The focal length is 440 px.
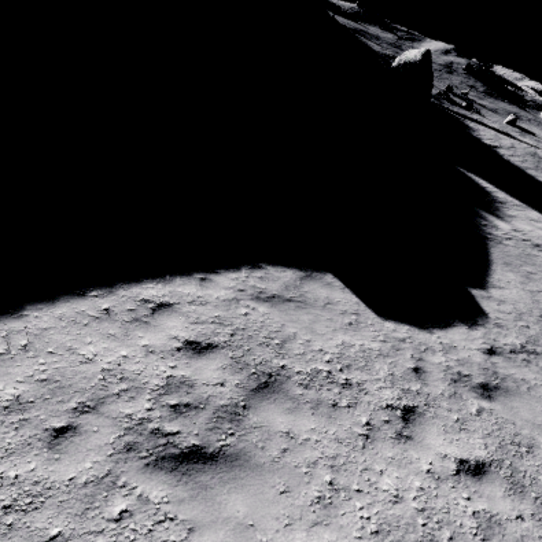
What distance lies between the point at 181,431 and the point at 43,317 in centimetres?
262

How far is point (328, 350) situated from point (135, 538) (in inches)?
174

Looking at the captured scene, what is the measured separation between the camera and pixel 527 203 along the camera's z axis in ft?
75.6

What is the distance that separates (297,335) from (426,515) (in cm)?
333

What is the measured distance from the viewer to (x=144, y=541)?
368cm

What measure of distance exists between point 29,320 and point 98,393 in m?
1.62

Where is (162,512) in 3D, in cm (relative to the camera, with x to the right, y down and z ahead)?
(-106, 235, 397)

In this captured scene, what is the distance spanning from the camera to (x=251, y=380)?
604 centimetres

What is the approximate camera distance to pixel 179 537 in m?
3.82

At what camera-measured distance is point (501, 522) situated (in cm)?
527

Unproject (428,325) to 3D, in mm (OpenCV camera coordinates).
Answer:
(3310, 1233, 9506)

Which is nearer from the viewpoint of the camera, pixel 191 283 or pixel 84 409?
pixel 84 409

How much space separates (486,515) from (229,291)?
508cm

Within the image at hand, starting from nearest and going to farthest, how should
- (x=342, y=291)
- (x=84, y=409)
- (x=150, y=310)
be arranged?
(x=84, y=409) → (x=150, y=310) → (x=342, y=291)

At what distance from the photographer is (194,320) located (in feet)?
22.5

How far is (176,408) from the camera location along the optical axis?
5.16 m

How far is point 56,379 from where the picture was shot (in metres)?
4.97

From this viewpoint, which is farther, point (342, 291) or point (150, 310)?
point (342, 291)

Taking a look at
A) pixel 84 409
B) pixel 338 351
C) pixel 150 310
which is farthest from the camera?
pixel 338 351

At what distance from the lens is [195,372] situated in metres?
5.81

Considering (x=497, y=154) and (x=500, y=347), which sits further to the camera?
(x=497, y=154)

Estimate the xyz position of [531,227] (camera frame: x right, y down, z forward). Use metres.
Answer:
(11.20, -1.73, 20.16)

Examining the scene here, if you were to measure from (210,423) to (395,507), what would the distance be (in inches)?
92.8
